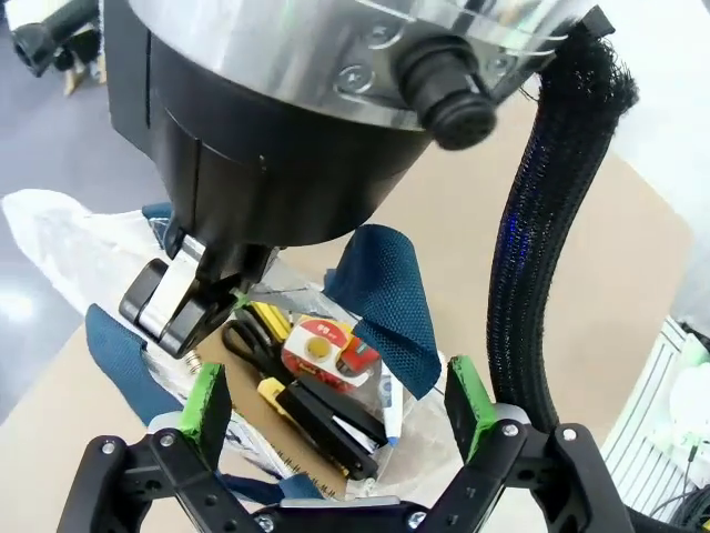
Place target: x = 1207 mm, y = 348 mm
1. How far would I have to move to get from the point at x=482, y=456 to the point @ x=320, y=345 in a straight line? In mm, please. Don't use digits.
Three hundred fifty-three millimetres.
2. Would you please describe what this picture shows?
A robot gripper with green-tipped fingers is positioned above an open bag of stationery, including black-handled scissors and a black stapler, on a beige surface.
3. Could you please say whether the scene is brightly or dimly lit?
The scene is brightly lit.
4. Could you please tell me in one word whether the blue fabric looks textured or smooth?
Textured
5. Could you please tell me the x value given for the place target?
The x value given for the place target is 1207 mm.
